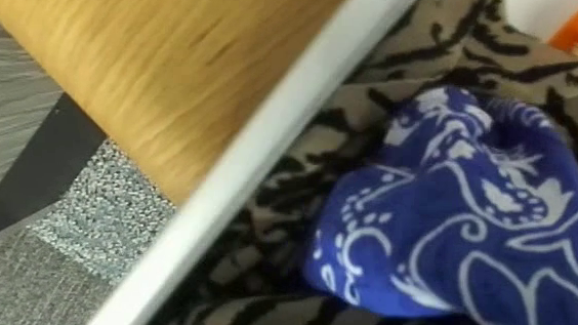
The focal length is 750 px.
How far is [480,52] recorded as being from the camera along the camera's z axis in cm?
20.8

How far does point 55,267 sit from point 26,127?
0.372 m

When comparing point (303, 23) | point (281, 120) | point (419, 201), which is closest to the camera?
point (281, 120)

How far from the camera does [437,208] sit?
0.466 ft

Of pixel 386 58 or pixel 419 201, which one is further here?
pixel 386 58

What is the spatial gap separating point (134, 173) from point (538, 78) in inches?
31.12

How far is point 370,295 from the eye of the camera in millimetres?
143

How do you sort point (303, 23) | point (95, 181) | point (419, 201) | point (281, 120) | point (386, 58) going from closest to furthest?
point (281, 120) → point (419, 201) → point (386, 58) → point (303, 23) → point (95, 181)

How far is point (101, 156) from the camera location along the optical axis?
95.5 cm

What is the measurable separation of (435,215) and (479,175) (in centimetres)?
1.3

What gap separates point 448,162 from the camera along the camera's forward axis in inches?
5.88

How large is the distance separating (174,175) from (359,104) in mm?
126

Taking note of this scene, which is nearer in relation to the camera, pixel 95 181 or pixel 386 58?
pixel 386 58

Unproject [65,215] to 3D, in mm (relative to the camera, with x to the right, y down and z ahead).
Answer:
(-277, 69, 978)

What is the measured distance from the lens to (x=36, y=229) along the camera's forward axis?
0.988m

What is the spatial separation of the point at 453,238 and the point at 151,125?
17.4 centimetres

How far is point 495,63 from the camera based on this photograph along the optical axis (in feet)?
0.679

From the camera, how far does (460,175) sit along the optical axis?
145mm

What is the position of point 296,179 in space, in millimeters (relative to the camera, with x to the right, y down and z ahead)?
(2, 4, 176)

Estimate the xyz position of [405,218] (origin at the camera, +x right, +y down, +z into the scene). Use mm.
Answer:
(23, 11, 144)

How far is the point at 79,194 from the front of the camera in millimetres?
969
